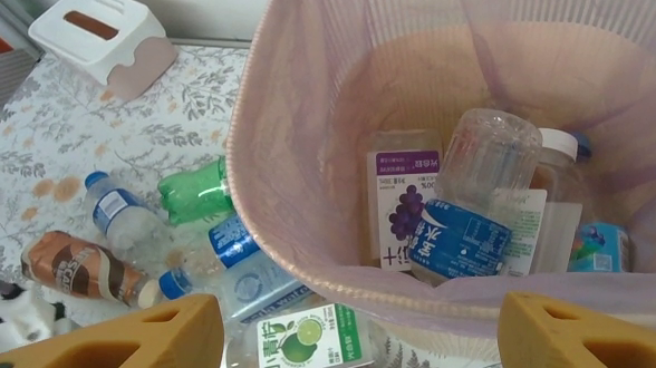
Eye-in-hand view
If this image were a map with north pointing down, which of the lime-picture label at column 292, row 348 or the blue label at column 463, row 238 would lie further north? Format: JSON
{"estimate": "the lime-picture label"}
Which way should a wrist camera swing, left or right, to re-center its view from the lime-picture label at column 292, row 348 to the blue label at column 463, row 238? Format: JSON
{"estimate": "right"}
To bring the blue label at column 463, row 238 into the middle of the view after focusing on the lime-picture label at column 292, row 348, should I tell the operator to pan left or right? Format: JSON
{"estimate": "right"}
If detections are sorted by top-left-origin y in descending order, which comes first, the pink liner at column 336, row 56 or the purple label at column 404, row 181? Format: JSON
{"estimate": "the purple label"}
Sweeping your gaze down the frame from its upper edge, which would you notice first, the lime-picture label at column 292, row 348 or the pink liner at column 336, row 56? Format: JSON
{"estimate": "the pink liner"}
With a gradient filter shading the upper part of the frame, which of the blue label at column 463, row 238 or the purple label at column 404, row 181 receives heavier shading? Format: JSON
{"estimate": "the purple label"}
